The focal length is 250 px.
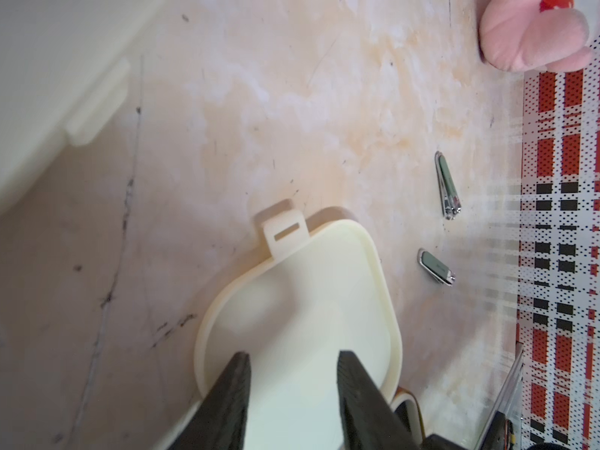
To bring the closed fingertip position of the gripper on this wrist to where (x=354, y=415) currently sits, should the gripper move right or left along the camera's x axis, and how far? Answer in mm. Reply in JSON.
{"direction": "right", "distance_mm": 19}

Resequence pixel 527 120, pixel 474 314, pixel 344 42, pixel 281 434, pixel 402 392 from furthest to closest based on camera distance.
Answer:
1. pixel 527 120
2. pixel 474 314
3. pixel 402 392
4. pixel 344 42
5. pixel 281 434

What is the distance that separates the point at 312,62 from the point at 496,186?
0.349 meters

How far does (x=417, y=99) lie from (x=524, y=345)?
0.614 meters

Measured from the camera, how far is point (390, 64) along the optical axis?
0.162 metres

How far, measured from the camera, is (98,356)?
69 millimetres

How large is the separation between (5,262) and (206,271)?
4.9 cm

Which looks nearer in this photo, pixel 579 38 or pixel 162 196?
pixel 162 196

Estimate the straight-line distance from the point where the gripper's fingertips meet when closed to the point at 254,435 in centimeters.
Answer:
3.5

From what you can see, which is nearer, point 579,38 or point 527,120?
point 579,38

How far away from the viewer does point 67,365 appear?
0.065 m

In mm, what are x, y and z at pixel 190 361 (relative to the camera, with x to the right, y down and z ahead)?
(-38, 44, 87)

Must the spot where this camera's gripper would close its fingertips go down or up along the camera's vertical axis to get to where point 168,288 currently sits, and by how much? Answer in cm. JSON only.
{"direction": "up", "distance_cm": 3.0}

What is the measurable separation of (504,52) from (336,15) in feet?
0.781

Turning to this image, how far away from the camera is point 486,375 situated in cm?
36.2

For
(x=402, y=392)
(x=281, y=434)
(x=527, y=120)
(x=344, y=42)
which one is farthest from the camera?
(x=527, y=120)

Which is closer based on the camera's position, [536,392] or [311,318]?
[311,318]

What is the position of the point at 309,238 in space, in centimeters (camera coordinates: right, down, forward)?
(0.4, 0.6, 11.7)

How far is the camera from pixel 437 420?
24.5 centimetres

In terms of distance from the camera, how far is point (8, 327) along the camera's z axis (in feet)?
0.188

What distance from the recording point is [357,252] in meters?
0.142

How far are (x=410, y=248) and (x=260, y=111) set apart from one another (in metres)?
0.146

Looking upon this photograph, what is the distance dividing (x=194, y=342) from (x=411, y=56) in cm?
21.0

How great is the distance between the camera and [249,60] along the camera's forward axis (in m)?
0.096

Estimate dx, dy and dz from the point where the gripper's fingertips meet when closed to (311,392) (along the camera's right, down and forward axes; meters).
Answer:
(0.009, 0.026, 0.027)

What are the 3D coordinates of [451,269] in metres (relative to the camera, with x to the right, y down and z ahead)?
(0.146, 0.040, 0.251)

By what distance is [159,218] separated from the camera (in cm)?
7.8
